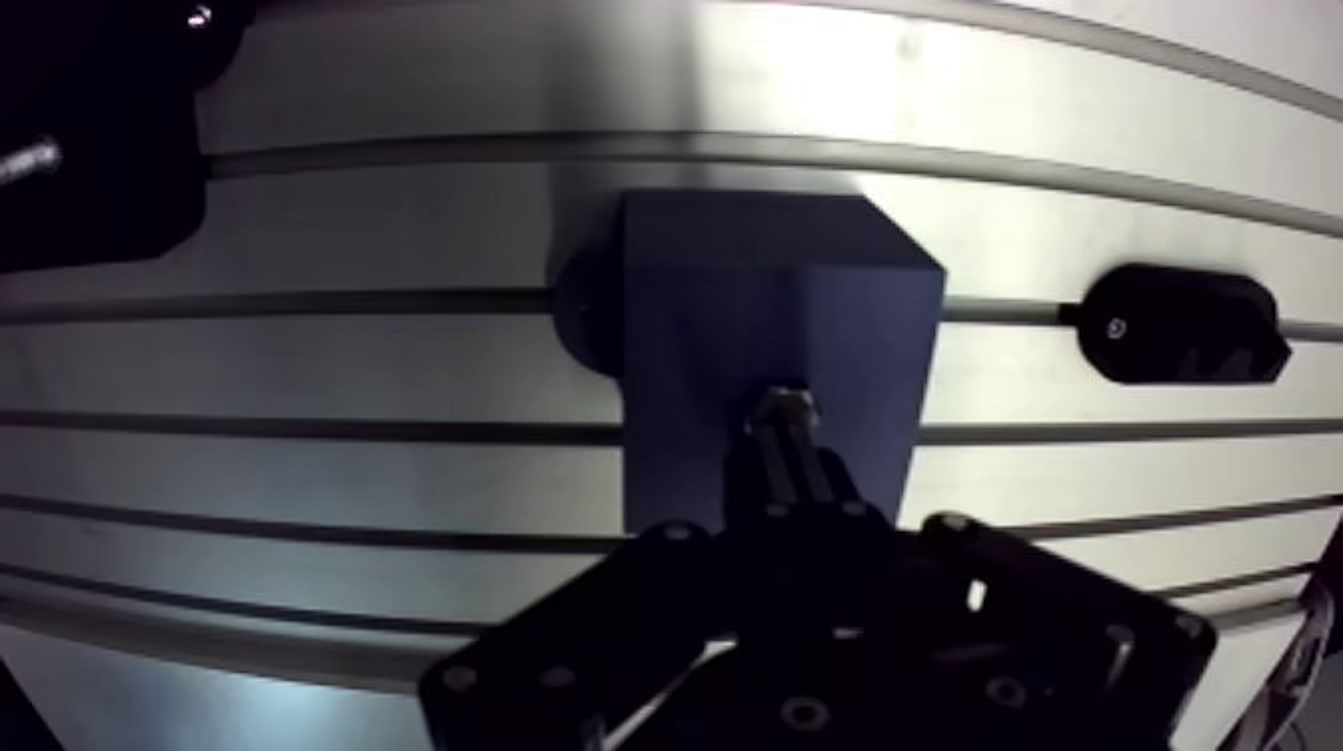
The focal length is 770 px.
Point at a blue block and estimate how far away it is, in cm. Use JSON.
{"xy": [780, 282], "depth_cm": 16.8}
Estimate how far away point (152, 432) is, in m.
0.27
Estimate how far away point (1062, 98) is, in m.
0.21
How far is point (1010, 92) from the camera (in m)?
0.21
